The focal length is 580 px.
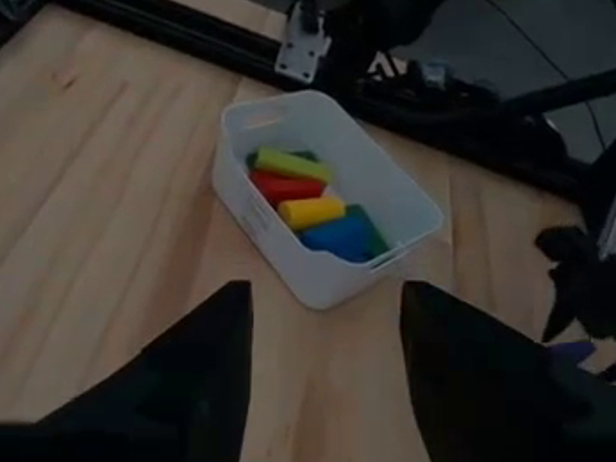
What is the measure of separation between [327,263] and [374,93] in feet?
1.18

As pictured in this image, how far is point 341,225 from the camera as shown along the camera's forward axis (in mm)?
551

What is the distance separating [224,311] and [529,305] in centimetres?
59.1

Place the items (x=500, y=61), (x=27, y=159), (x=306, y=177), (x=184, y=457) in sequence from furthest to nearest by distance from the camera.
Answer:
(x=500, y=61), (x=306, y=177), (x=27, y=159), (x=184, y=457)

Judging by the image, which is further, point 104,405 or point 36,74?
point 36,74

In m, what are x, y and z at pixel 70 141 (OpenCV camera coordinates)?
(-0.230, -0.086, 0.545)

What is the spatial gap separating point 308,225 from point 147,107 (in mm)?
226

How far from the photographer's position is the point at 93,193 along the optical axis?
0.52 metres

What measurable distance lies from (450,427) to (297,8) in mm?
821

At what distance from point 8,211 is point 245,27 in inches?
17.30

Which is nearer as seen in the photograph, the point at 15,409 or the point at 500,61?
the point at 15,409

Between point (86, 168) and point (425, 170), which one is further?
point (425, 170)

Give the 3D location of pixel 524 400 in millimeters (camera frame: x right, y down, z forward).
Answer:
(24, 19, 66)

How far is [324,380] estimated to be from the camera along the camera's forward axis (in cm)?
47.6

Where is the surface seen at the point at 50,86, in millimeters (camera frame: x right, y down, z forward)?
(-269, -151, 586)

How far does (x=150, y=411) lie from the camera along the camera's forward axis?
0.198 feet

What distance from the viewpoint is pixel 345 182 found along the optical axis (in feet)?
1.99

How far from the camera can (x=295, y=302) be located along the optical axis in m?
0.52

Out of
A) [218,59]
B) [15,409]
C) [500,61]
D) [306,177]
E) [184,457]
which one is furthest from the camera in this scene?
[500,61]

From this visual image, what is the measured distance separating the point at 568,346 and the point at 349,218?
0.798 feet

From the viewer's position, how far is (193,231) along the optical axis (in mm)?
529

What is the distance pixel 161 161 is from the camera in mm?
570

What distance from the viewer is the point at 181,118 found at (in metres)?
0.62
